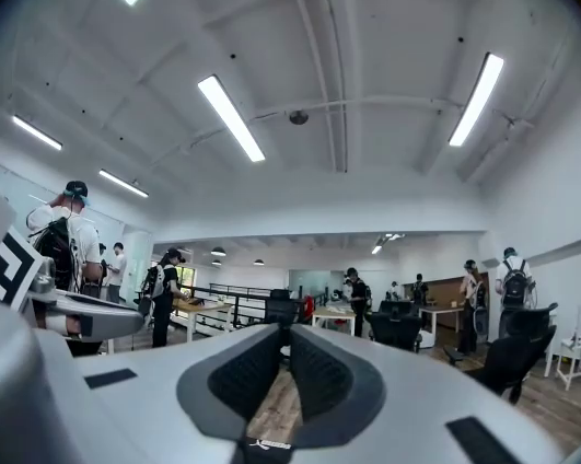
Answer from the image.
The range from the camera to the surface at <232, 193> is 3.67 m.
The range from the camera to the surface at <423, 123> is 1.83 m.
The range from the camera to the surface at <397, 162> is 2.72 m.
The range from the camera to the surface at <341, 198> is 2.94 m.
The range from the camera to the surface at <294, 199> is 3.19 m.
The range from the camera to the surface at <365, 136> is 2.35 m.
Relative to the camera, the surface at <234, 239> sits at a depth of 3.37 m.
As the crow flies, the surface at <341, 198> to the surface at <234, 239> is 2.30 m.
